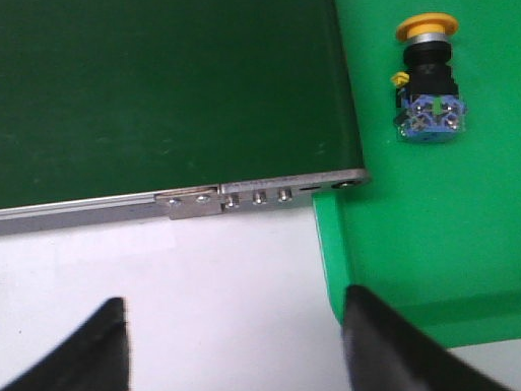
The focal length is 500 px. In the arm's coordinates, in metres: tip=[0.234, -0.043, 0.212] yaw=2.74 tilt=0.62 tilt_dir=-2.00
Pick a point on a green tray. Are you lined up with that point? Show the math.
Green tray: at (477, 225)
Spot straight below the gripper: (236, 330)
Offset right in the picture ~ 0.159 m
Offset up in the picture ~ 0.064 m
Picture right, in the arm's axes = (cos(yaw), sin(yaw)) = (cos(2.74), sin(2.74)) = (-0.920, 0.391)
Picture up, in the arm's axes = (-sin(yaw), cos(yaw)) = (-0.391, -0.920)
Move = offset right * picture right + offset up * picture up = 0.159 * (-0.920, 0.391) + 0.064 * (-0.391, -0.920) = (-0.171, 0.003) m
Target = tip + move = (0.234, -0.043) + (-0.171, 0.003) = (0.063, -0.040) m
Distance to move = sqrt((-0.171)**2 + 0.003**2) = 0.171 m
Lined up (within 0.02 m)? 0.171 >= 0.02, so no
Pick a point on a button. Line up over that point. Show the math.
Button: at (429, 82)
Spot straight below the gripper: (236, 330)
Offset right in the picture ~ 0.125 m
Offset up in the picture ~ 0.151 m
Picture right, in the arm's axes = (cos(yaw), sin(yaw)) = (cos(2.74), sin(2.74)) = (-0.920, 0.391)
Picture up, in the arm's axes = (-sin(yaw), cos(yaw)) = (-0.391, -0.920)
Move = offset right * picture right + offset up * picture up = 0.125 * (-0.920, 0.391) + 0.151 * (-0.391, -0.920) = (-0.174, -0.090) m
Target = tip + move = (0.234, -0.043) + (-0.174, -0.090) = (0.060, -0.133) m
Distance to move = sqrt((-0.174)**2 + (-0.090)**2) = 0.196 m
Already lined up (within 0.02 m)? 0.196 >= 0.02, so no
